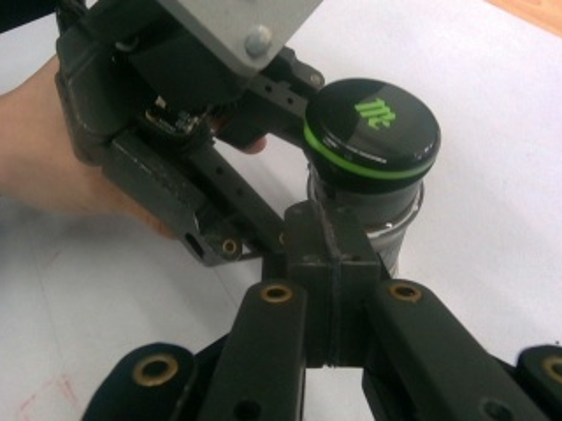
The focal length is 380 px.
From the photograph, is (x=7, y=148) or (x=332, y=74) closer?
(x=7, y=148)

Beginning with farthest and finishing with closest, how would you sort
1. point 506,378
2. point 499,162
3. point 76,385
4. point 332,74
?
point 332,74 → point 499,162 → point 76,385 → point 506,378

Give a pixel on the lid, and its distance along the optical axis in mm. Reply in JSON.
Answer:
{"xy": [371, 127], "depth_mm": 108}

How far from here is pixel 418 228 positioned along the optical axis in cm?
21.2

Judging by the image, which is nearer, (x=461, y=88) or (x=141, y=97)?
(x=141, y=97)

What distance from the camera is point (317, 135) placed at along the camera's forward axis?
108mm

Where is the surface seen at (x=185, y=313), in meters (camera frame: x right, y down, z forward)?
(-0.051, 0.055, 0.203)

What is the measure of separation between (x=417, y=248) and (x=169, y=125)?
0.147 m

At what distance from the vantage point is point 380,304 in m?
0.070

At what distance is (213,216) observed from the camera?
0.410 ft

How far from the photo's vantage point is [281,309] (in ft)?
0.220

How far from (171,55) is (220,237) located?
56mm

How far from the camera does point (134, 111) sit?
0.114m

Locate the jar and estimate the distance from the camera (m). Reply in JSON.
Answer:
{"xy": [381, 214], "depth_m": 0.103}

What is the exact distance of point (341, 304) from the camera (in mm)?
78

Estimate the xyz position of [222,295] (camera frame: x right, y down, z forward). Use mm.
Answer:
(-32, 46, 205)

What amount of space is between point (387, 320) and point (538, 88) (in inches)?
10.39

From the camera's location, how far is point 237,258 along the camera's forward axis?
0.128 meters

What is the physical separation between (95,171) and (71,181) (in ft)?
0.043
